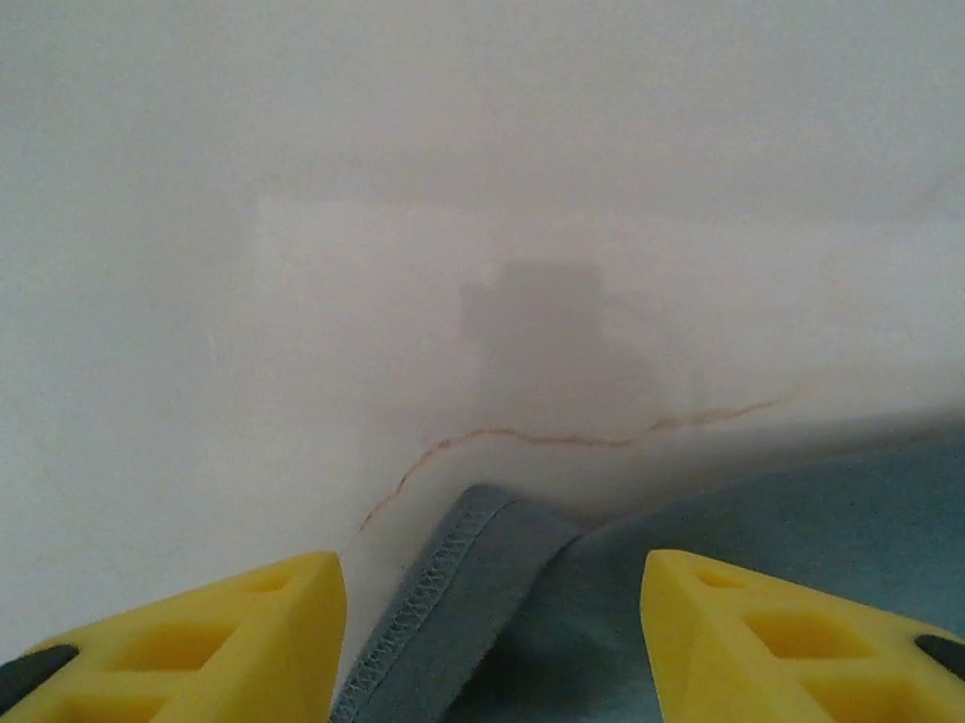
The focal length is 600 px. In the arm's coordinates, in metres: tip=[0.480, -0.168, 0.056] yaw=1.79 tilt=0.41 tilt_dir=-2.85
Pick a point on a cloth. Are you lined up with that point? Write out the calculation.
Cloth: at (520, 631)
Spot straight below the gripper: (497, 531)
Gap right in the picture: about 0.005 m
Gap up in the picture: about -0.021 m
Picture right, in the arm's axes = (cos(yaw), sin(yaw)) = (cos(1.79), sin(1.79)) = (-0.217, 0.976)
Picture up, in the arm's axes = (-sin(yaw), cos(yaw)) = (-0.976, -0.217)
Move = gap right * picture right + gap up * picture up = 0.005 * (-0.217, 0.976) + (-0.021) * (-0.976, -0.217) = (0.019, 0.009) m
Goal = tip + move = (0.480, -0.168) + (0.019, 0.009) = (0.499, -0.159) m
Distance to move = sqrt(0.019^2 + 0.009^2) = 0.021 m
Lined up (within 0.02 m)? 0.021 >= 0.02, so no
